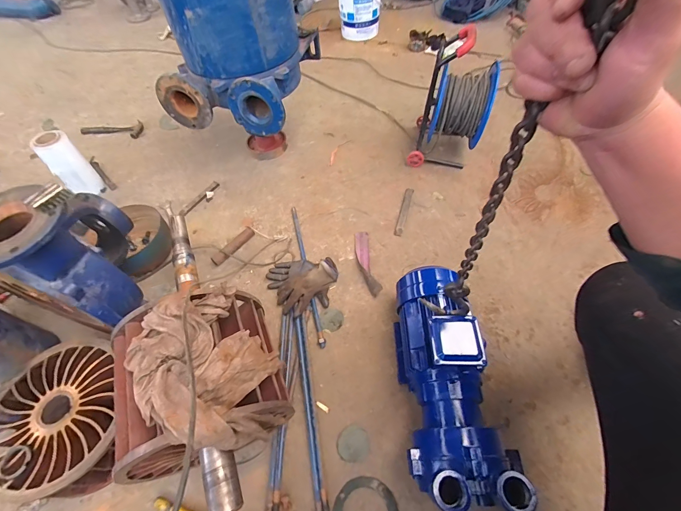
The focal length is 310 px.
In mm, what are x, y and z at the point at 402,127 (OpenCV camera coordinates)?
(281, -578, 1432)

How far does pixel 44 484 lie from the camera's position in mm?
633

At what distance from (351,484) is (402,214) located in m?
0.840

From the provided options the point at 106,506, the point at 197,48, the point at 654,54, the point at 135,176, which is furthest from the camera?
the point at 135,176

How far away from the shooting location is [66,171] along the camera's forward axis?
4.014 feet

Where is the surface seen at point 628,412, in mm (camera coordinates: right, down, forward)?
(414, 226, 454)

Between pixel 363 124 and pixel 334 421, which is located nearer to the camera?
pixel 334 421

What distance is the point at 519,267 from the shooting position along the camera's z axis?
1014 mm

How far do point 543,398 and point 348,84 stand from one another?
1611 mm

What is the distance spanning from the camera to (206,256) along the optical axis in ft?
3.642

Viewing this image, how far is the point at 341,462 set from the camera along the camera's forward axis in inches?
29.54

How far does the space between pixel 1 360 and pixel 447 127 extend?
1.518 metres

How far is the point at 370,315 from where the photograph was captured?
3.134ft

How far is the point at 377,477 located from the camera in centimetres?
73.5

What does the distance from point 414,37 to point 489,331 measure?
172.7 centimetres

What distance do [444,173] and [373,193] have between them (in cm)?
28.5

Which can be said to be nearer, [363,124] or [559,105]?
[559,105]

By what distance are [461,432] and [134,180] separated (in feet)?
4.992

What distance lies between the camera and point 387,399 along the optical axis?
0.833m

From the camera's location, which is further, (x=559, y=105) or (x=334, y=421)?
(x=334, y=421)

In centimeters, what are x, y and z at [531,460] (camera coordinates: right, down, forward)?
(46.1, 49.4, 75.7)

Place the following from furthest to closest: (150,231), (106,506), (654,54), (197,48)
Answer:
(150,231), (197,48), (106,506), (654,54)

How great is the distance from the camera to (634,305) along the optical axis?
444 millimetres
